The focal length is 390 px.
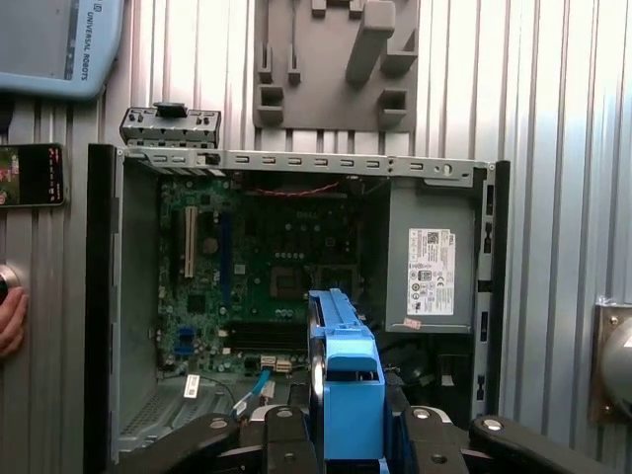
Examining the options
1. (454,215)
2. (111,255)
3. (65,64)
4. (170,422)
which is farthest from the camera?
(65,64)

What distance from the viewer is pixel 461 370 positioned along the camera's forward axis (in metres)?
0.356

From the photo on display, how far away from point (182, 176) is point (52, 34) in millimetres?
221

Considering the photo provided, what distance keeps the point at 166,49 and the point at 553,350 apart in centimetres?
64.2

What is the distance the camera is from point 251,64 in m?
0.497

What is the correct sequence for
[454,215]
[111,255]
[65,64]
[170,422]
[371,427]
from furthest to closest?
[65,64], [170,422], [454,215], [111,255], [371,427]

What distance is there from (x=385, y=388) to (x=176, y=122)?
321mm

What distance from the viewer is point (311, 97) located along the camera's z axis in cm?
49.4

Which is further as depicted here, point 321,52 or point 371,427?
point 321,52

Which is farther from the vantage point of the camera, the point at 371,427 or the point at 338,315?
the point at 338,315

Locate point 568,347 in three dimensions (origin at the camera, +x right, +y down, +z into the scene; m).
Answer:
(0.341, 0.142, 0.522)

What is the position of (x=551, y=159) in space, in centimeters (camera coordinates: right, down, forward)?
(31.3, -11.0, 51.5)

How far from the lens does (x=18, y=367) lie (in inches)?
19.43

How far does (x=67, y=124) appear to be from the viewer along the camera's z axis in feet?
1.604

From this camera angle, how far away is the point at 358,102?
1.631 feet

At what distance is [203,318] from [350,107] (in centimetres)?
32.3

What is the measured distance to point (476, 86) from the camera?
0.509 meters

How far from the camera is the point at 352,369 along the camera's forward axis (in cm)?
13.7

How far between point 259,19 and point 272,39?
0.028 metres

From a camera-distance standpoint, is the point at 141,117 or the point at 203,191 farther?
the point at 203,191

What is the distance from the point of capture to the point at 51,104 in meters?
0.486

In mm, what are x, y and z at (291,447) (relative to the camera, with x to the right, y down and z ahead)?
(-6, 50, 95)

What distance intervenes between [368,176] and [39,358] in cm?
47.6
